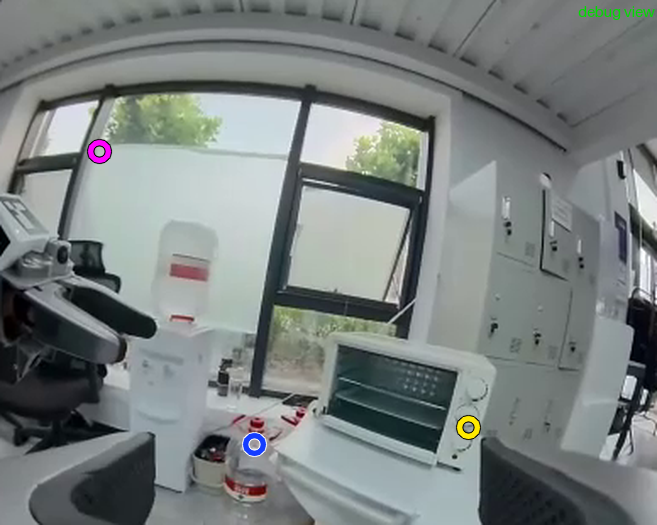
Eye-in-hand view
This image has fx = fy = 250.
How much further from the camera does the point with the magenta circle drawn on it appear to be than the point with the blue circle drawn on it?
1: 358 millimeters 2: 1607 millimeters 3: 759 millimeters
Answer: 3
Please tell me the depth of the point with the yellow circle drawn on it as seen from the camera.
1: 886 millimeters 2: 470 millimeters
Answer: 2
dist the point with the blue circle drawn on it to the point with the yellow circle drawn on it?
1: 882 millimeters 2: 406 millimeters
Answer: 1
